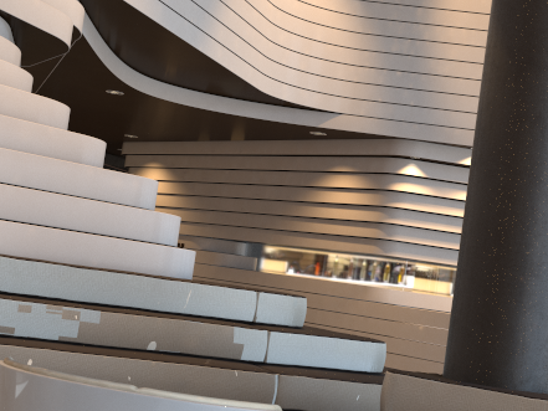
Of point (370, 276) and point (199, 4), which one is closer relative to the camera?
point (199, 4)

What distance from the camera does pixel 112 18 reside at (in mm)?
8809

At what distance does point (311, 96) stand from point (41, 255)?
675 centimetres

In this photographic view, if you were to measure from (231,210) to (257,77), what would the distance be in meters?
3.46

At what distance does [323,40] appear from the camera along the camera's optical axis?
11.8m

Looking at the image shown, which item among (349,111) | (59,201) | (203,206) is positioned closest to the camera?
(59,201)

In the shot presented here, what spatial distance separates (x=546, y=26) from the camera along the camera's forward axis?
381 centimetres

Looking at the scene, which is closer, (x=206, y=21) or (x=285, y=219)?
(x=206, y=21)

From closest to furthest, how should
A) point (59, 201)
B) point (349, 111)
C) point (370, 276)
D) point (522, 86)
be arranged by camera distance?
point (522, 86) → point (59, 201) → point (349, 111) → point (370, 276)

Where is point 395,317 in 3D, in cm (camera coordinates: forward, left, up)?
(1231, -137, -126)

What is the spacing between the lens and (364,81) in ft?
39.0

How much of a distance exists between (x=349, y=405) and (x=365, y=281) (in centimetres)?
792

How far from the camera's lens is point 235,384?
16.3 ft

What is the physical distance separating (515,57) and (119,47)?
6.60 m

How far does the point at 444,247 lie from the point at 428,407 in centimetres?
904

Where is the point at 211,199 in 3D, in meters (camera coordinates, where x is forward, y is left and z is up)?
(14.53, 0.83, 0.08)

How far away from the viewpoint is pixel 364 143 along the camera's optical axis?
12.4 meters

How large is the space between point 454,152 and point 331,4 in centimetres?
208

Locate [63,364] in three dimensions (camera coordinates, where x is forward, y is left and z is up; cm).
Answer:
(465, 90, -68)

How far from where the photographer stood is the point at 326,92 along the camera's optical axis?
11839mm

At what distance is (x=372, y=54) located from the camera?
11919 millimetres

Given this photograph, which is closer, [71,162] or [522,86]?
[522,86]

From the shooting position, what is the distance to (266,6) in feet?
36.3
